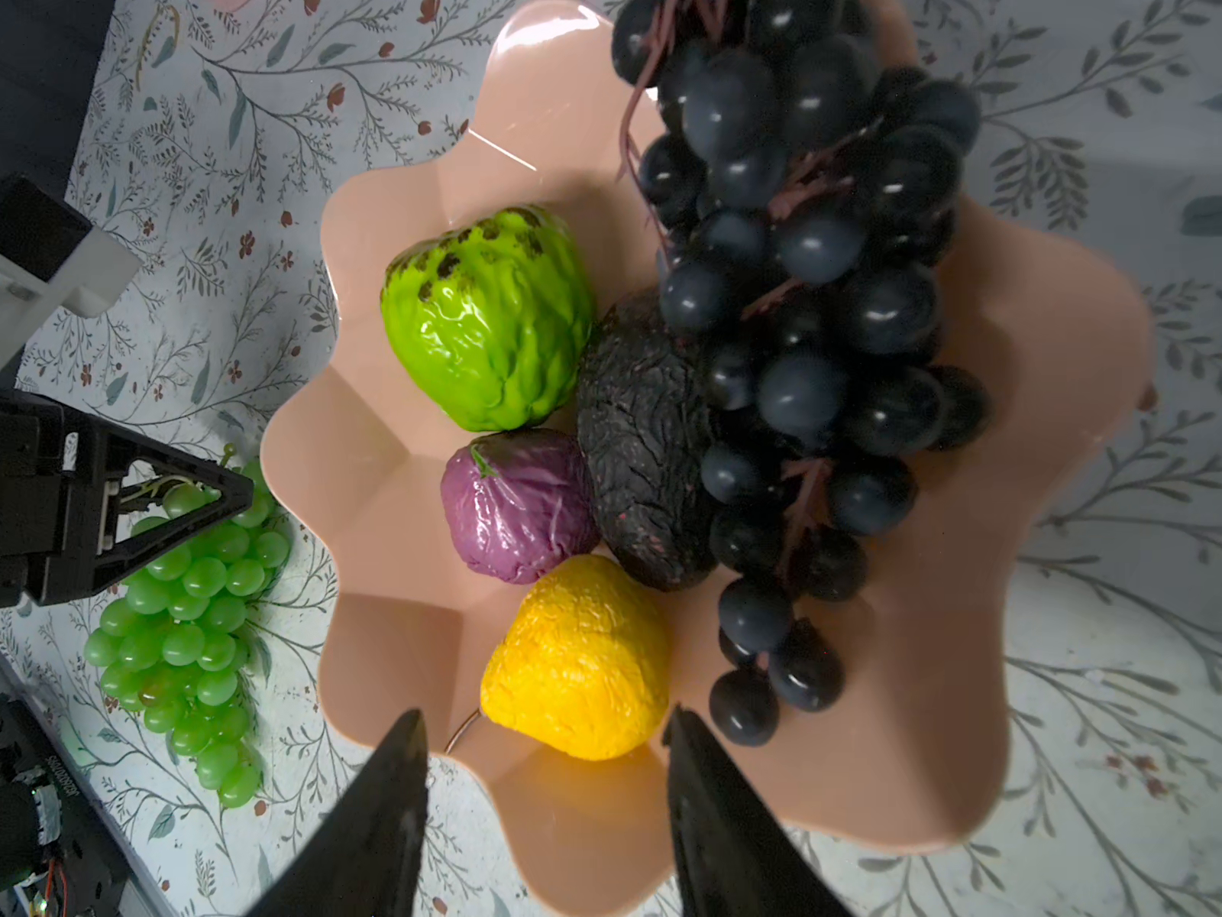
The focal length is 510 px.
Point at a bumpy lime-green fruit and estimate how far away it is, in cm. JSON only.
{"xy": [488, 291], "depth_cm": 15.2}
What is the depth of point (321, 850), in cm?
6.4
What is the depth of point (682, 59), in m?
0.11
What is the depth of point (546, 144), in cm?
18.5
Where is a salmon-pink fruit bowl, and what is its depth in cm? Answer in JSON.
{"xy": [885, 772], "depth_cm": 11.6}
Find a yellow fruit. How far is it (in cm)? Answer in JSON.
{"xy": [574, 685], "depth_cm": 14.0}
